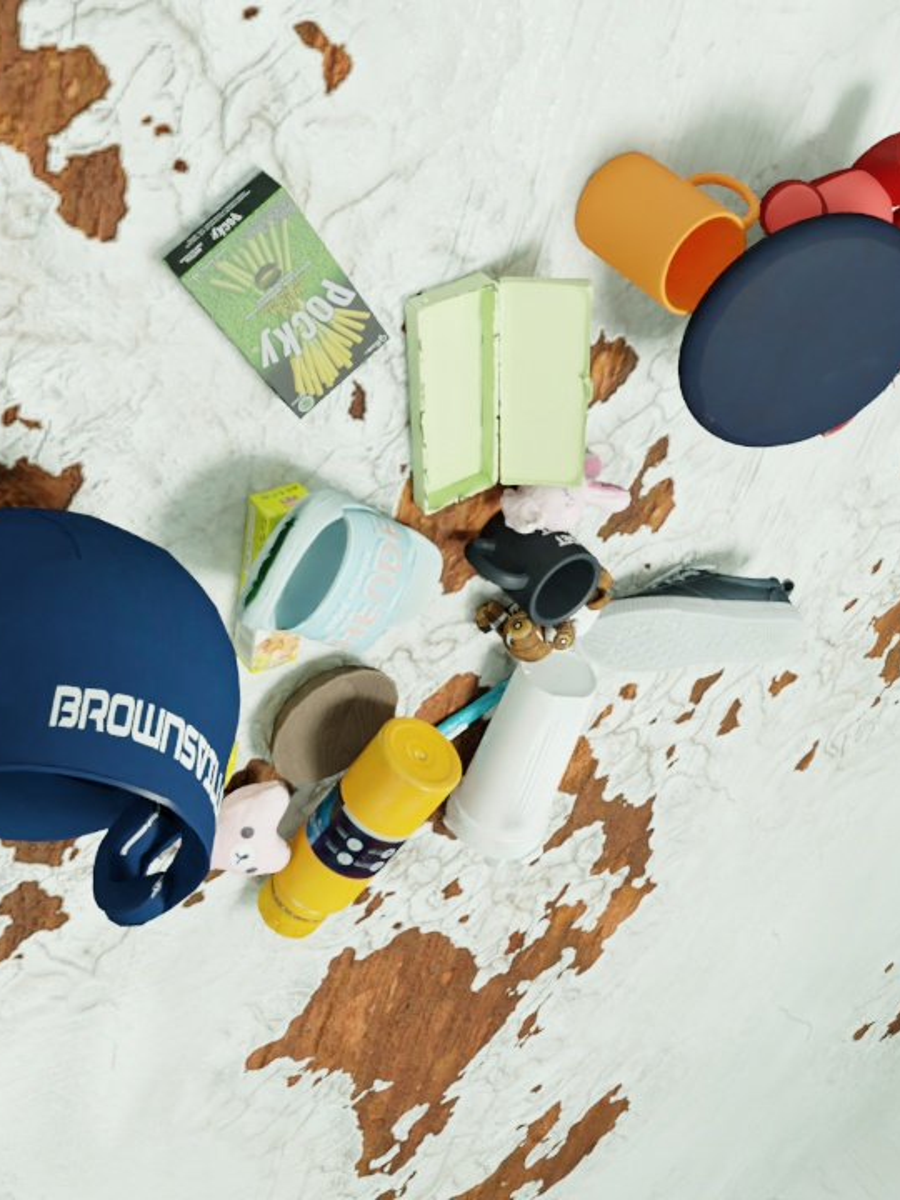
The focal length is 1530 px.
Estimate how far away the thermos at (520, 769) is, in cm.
138.0
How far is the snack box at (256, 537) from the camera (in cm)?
109.0
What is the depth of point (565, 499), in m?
1.186
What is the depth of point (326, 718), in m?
1.209
